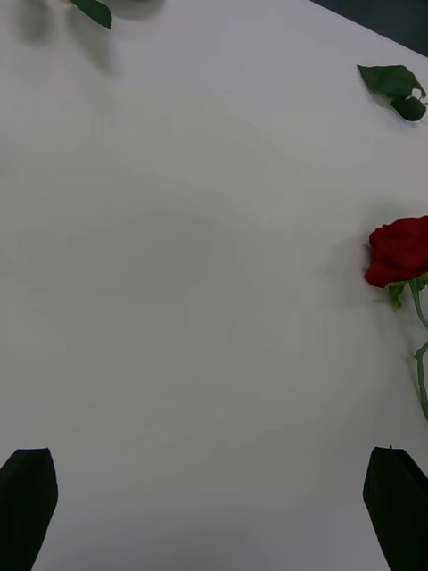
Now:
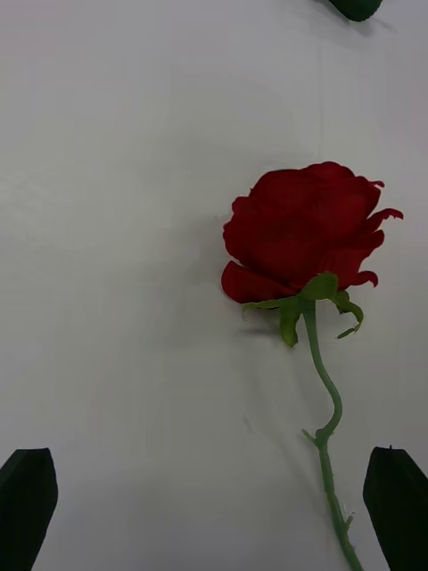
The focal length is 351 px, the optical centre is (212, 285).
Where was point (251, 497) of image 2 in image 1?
[386, 388]
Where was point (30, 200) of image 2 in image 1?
[276, 231]
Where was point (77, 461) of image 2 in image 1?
[313, 368]
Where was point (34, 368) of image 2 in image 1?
[290, 320]
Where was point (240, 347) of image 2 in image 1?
[373, 309]
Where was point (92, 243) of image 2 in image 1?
[304, 254]
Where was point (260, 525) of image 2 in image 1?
[391, 402]
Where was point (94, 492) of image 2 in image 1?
[321, 383]
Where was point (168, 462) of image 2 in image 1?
[350, 369]
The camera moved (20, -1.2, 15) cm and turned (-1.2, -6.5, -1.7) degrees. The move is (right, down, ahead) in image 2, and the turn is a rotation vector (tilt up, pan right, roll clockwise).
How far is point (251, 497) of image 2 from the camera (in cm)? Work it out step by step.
In image 1: (386, 388)
Lens distortion: small
Without the rotation = (386, 388) rotated by (1.2, 6.5, 1.7) degrees = (434, 393)
Shift in x = 434 - 251 = 183 px
Pixels from centre = 434 - 212 = 222 px
Depth = (focal length * move right - pixels from centre * move ahead) / shift = (351 * 20 - 222 * 15) / 183 = (7020 - 3330) / 183 = 3690 / 183 = 20.2 cm
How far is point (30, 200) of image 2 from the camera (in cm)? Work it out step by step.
In image 1: (276, 231)
Lens distortion: small
Without the rotation = (276, 231) rotated by (1.2, 6.5, 1.7) degrees = (320, 224)
Shift in x = 320 - 30 = 290 px
Pixels from centre = 320 - 212 = 108 px
Depth = (focal length * move right - pixels from centre * move ahead) / shift = (351 * 20 - 108 * 15) / 290 = (7020 - 1620) / 290 = 5400 / 290 = 18.6 cm
